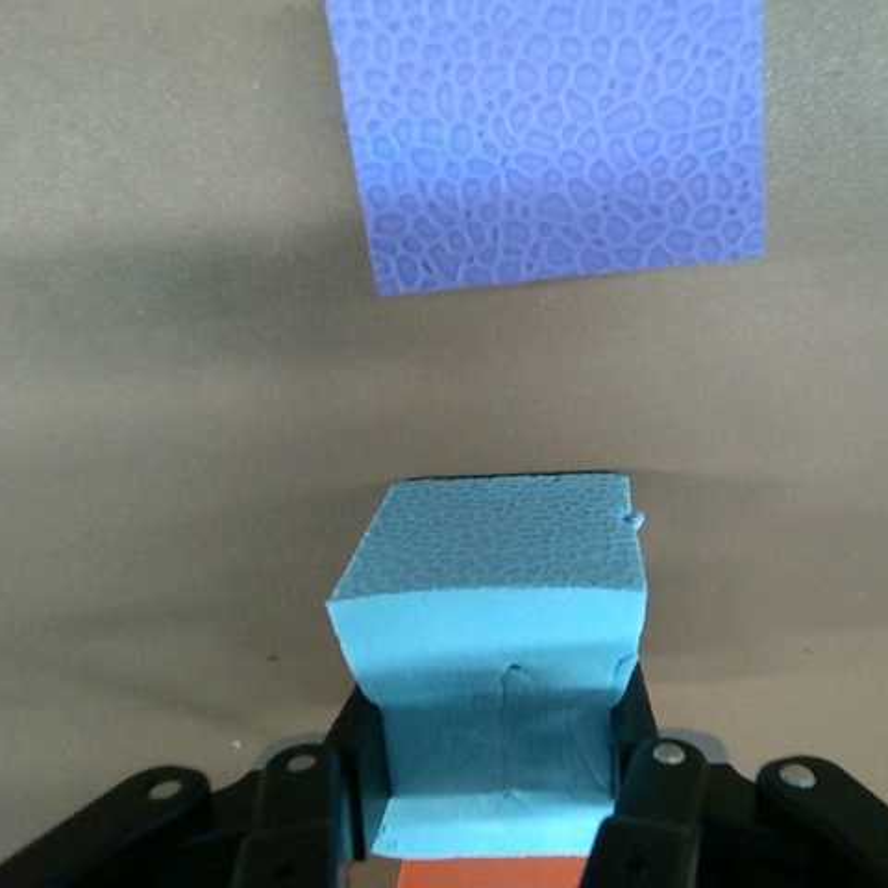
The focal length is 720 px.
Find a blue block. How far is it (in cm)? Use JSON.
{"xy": [487, 605], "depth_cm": 13.5}
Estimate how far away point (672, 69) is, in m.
0.139
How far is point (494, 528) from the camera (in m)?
0.158
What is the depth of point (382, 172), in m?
0.144
